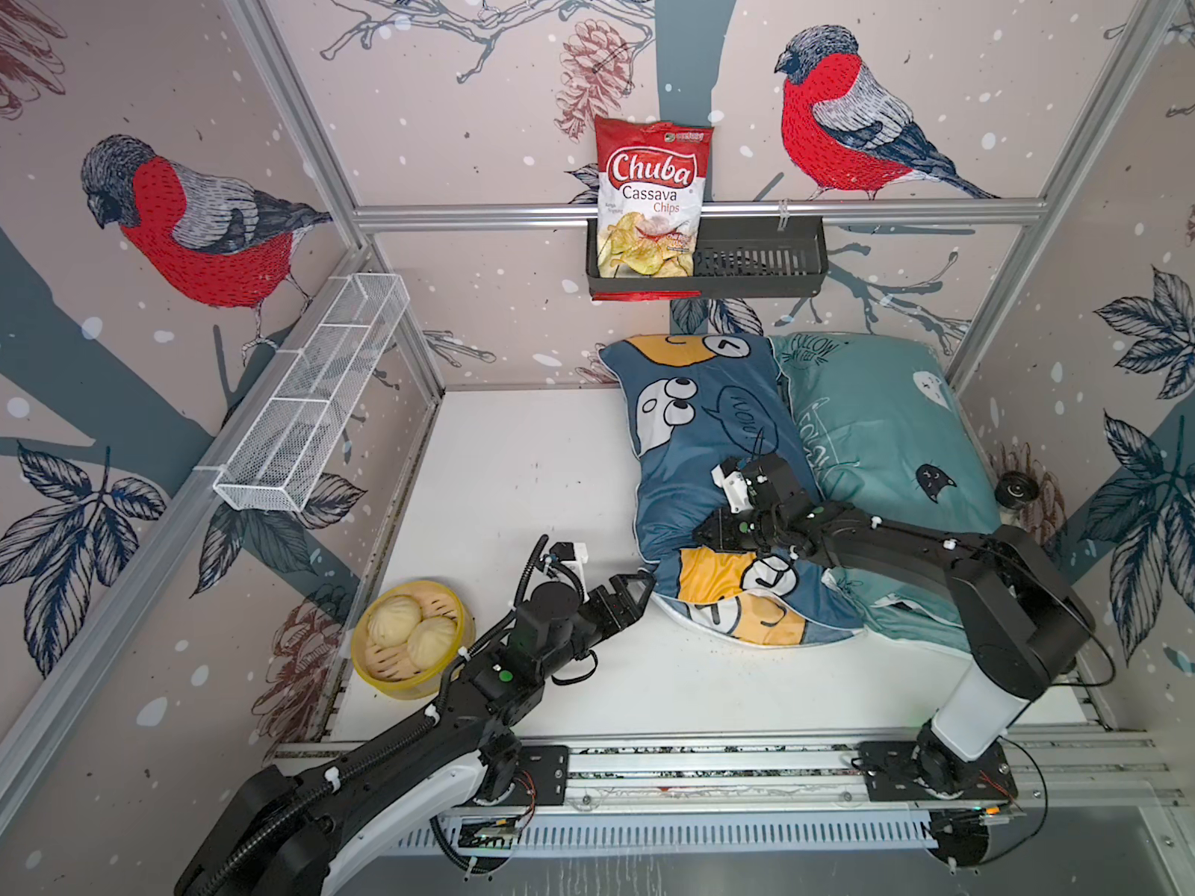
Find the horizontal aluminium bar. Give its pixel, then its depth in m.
(361, 208), 0.943 m
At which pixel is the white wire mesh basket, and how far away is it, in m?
(316, 381), 0.813 m
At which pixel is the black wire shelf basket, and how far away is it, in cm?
(737, 257), 108.4 cm
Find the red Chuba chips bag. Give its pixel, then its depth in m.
(653, 175), 0.844 m
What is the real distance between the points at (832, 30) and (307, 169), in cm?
82.9
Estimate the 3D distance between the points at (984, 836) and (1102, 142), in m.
1.020
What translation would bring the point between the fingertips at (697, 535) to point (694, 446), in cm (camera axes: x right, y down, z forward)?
-0.3, -14.6, 4.2
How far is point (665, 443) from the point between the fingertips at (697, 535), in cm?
17.0
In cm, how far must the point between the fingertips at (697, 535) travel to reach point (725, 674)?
21.5
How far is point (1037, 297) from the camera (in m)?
1.007
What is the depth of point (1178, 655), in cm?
72.0
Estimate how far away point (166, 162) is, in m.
0.627
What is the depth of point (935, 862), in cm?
68.9
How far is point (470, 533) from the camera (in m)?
1.010
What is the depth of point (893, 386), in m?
1.034
